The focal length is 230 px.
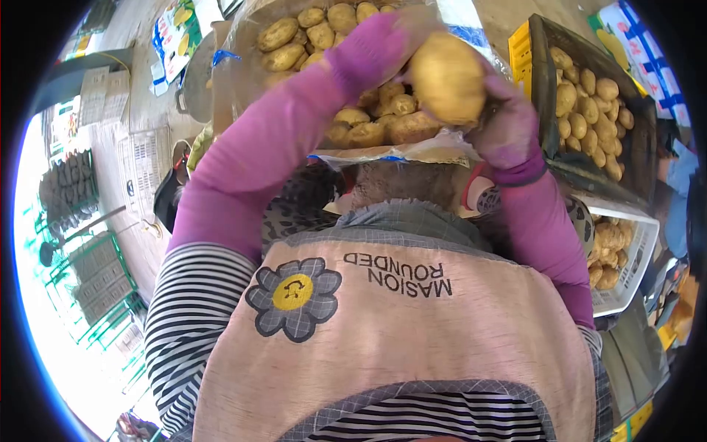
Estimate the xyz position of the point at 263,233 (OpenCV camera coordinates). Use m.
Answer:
(-0.173, 0.015, 0.377)

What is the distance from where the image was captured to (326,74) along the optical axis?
170 mm

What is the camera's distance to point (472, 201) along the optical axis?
2.001 feet

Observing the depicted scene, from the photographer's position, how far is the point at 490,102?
18.5cm

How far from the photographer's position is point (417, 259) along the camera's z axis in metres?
0.184

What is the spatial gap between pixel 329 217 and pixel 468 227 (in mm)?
278

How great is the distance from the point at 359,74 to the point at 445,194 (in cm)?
58.0

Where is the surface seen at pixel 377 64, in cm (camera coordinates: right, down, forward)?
(1.5, -13.8, 15.9)

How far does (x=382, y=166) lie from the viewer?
68.3 centimetres

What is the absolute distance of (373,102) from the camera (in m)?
0.455

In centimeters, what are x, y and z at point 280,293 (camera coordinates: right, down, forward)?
(-5.5, 4.7, 14.5)

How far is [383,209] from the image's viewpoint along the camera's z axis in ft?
1.137

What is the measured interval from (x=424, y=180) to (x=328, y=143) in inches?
14.00

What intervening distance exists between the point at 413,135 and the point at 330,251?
0.988 ft

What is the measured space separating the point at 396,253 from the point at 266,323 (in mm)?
115

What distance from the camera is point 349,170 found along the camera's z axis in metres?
0.721

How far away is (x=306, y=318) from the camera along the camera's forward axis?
0.427 feet
